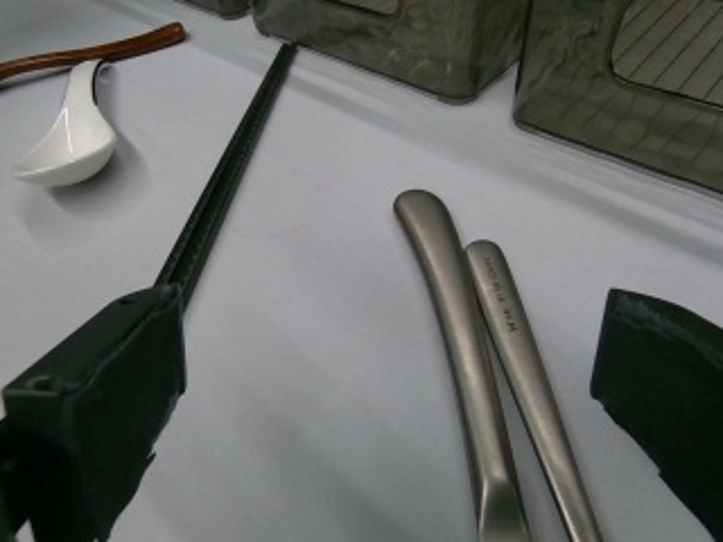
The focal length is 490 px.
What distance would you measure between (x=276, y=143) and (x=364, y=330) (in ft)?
0.35

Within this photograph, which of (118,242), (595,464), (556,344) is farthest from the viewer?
(118,242)

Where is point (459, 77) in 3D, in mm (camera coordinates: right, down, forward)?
(42, -83, 213)

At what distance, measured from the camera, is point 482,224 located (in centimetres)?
17.4

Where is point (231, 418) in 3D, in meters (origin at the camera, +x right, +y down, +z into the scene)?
(-0.037, 0.042, 0.137)

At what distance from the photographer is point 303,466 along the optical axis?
127 mm

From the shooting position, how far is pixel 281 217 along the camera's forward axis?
187mm

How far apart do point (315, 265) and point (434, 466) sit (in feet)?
0.25

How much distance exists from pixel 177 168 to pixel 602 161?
17.4cm

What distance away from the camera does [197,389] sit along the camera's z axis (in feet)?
0.47

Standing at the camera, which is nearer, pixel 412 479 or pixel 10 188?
pixel 412 479

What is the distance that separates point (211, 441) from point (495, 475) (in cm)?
7.5

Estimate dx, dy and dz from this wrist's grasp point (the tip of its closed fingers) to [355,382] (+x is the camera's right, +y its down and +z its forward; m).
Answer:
(-0.005, 0.025, 0.028)

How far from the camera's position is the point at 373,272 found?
166mm

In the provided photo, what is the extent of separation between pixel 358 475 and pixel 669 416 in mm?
75

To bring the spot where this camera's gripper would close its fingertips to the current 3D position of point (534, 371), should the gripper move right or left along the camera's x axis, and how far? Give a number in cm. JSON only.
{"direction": "right", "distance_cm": 4.3}

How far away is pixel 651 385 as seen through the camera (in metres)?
0.08

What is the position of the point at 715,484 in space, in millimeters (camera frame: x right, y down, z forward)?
(47, 28, 67)

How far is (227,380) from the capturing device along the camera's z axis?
0.477 ft

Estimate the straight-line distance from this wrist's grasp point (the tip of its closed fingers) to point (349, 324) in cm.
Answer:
4.3

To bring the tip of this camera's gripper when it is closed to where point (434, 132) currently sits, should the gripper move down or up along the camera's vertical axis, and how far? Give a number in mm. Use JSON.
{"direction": "up", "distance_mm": 66}

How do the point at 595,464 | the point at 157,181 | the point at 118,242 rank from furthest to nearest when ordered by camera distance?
the point at 157,181 > the point at 118,242 > the point at 595,464

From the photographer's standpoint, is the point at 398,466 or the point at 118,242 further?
the point at 118,242

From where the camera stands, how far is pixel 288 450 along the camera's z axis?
13.0 cm

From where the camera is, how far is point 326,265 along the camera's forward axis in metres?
0.17

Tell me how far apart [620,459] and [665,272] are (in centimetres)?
6.4

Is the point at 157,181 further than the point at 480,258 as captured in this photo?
Yes
